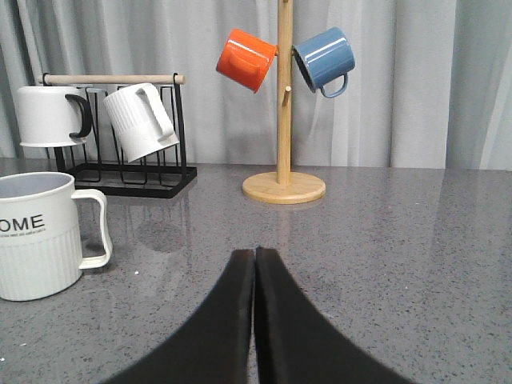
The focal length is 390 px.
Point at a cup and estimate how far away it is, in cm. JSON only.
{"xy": [42, 259], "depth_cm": 34.4}
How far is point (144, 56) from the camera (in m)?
0.781
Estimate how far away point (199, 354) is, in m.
0.064
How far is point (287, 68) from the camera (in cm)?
57.1
